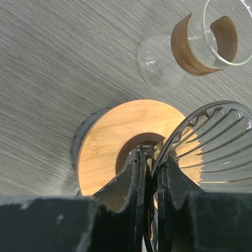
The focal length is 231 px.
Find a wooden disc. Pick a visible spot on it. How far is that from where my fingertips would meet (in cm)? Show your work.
Where the fingertips would meet: at (152, 157), depth ≈ 14.9 cm
Wooden disc: at (112, 136), depth ≈ 19.0 cm
Ahead = object depth - fingertip depth = 19.0 - 14.9 = 4.1 cm
Right of the fingertips ≈ -3.4 cm
Down from the fingertips ≈ -1.2 cm
Distance = √(ahead² + right² + down²) = √(4.1² + (-3.4)² + (-1.2)²) = 5.5 cm
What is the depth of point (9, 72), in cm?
24.8
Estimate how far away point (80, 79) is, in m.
0.282
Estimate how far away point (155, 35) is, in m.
0.330
